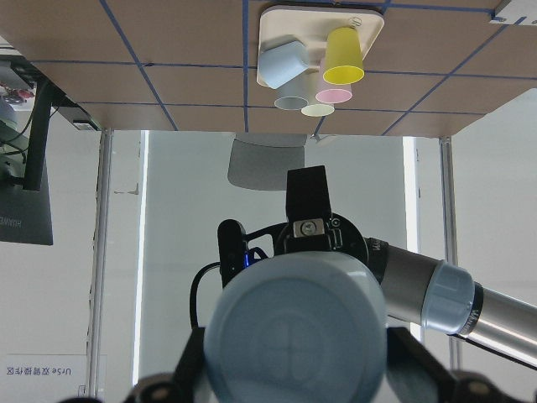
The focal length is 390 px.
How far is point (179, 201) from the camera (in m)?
2.424
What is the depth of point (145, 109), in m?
1.146
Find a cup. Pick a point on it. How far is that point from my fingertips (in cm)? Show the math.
Where the fingertips would meet: at (298, 342), depth ≈ 16.0 cm
Cup: at (284, 62), depth ≈ 76.7 cm
Ahead = object depth - fingertip depth = 76.7 - 16.0 = 60.7 cm
Right of the fingertips ≈ 1.5 cm
Down from the fingertips ≈ -33.1 cm
Total distance = sqrt(ahead^2 + right^2 + down^2) = sqrt(60.7^2 + 1.5^2 + (-33.1)^2) = 69.2 cm
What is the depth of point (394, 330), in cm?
14.4
